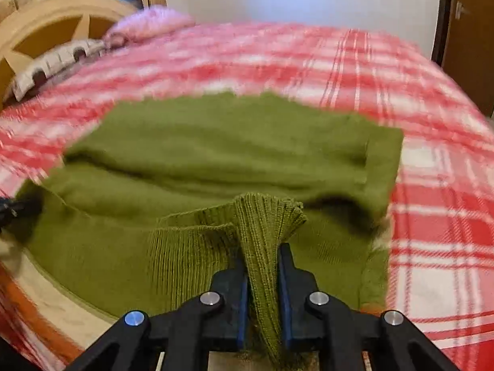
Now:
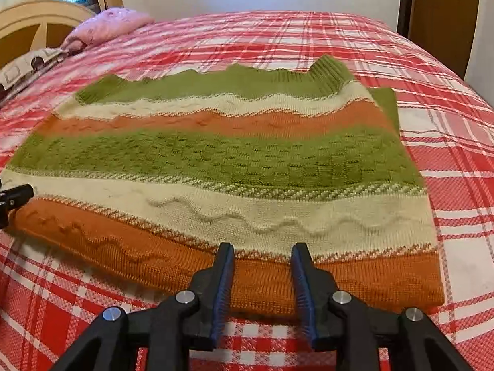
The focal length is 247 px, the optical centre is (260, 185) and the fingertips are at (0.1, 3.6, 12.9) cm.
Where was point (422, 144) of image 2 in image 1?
[418, 181]
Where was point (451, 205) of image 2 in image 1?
[429, 238]
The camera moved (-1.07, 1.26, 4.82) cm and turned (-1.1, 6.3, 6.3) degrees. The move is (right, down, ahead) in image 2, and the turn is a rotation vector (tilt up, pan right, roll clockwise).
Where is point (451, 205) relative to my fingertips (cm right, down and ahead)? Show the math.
In image 1: (429, 238)
Lens distortion: too large to triangulate
Depth ≈ 13.9 cm
Right of the camera ≈ 13.8 cm
Down from the camera ≈ 1.4 cm
From the fingertips = (right, down, depth) - fingertips = (13.8, 1.4, 13.9) - (0.1, 3.6, 12.9) = (13.7, -2.2, 1.0) cm
Between the fingers? no
